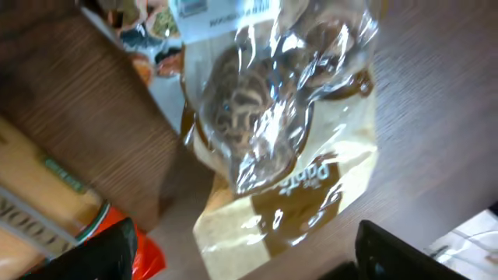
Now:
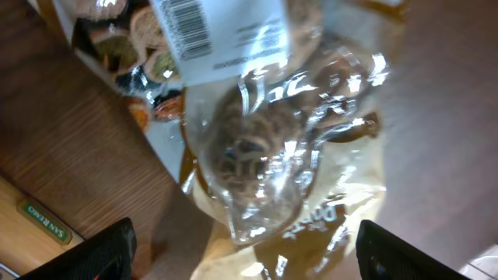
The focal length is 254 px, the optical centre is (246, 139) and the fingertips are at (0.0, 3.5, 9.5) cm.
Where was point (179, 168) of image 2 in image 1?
[180, 122]
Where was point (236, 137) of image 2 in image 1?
[232, 92]
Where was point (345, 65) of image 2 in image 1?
[336, 23]
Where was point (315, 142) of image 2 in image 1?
[307, 100]
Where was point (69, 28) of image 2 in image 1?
out of view
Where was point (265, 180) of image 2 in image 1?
[260, 133]
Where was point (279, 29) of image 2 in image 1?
out of view
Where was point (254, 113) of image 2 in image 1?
[248, 69]
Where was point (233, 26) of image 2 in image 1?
out of view
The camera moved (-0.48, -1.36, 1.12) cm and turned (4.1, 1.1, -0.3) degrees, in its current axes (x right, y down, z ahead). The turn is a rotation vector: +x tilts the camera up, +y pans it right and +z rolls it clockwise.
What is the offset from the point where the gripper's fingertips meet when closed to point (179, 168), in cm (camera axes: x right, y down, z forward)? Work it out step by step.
In image 1: (180, 122)
Lens distortion: small
Corrected for the turn = (180, 122) rotated by (-4.1, -1.1, 0.3) degrees = (175, 140)
Parallax in y = 140 - 168 = -28 px
Pixels from centre = 140 - 139 = 1 px
Depth = (focal length * move down - pixels from centre * move ahead) / parallax = (254 * (-1.36) - 1 * 1.12) / (-28) = (-345.44 - 1.12) / (-28) = -346.56 / (-28) = 12.4 cm
Right of the camera = (x - centre x) * depth / focal length = (179 - 246) * 12.4 / 254 = -3.3 cm
Down from the camera = (y - centre y) * depth / focal length = (168 - 139) * 12.4 / 254 = 1.4 cm
Offset = (right, down, depth) - fingertips = (-3.3, 1.4, 12.4) - (0.0, 3.5, 9.5) = (-3.3, -2.1, 2.9) cm
Between the fingers? no
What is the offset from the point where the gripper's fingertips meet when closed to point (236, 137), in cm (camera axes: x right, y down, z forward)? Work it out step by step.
In image 1: (232, 92)
Lens distortion: small
Corrected for the turn = (232, 92) rotated by (-4.1, -1.1, 0.3) degrees = (227, 110)
Parallax in y = 110 - 137 = -27 px
Pixels from centre = 110 - 139 = -29 px
Depth = (focal length * move down - pixels from centre * move ahead) / parallax = (254 * (-1.36) - (-29) * 1.12) / (-27) = (-345.44 - (-32.48)) / (-27) = -312.96 / (-27) = 11.6 cm
Right of the camera = (x - centre x) * depth / focal length = (236 - 246) * 11.6 / 254 = -0.5 cm
Down from the camera = (y - centre y) * depth / focal length = (137 - 139) * 11.6 / 254 = -0.1 cm
Offset = (right, down, depth) - fingertips = (-0.5, -0.1, 11.6) - (0.0, 3.5, 9.5) = (-0.5, -3.6, 2.1) cm
Between the fingers? no
